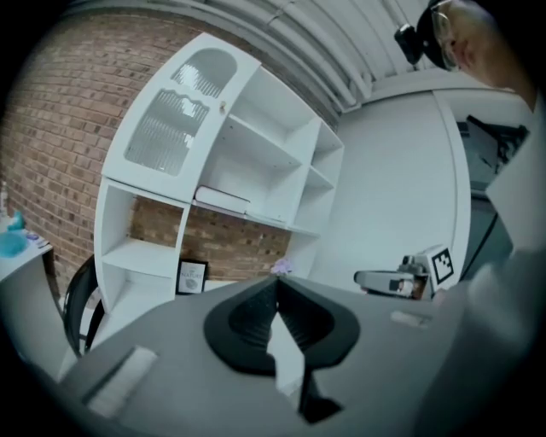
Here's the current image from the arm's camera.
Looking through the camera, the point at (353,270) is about 0.814 m away.
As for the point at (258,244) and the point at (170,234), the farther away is the point at (258,244).
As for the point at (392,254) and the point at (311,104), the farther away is the point at (311,104).
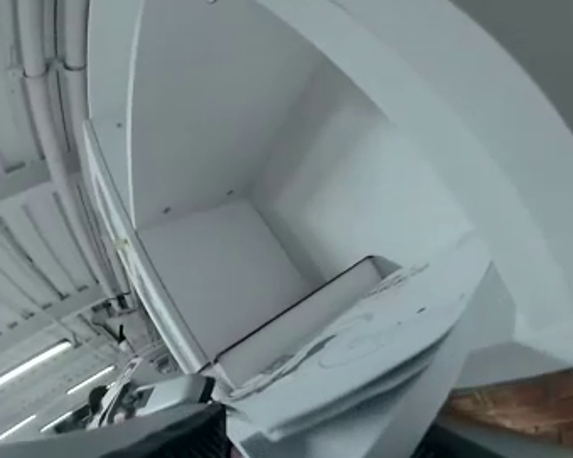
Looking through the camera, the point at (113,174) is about 0.462 m away.
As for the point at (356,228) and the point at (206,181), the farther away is the point at (206,181).
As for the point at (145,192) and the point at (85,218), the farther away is the point at (85,218).
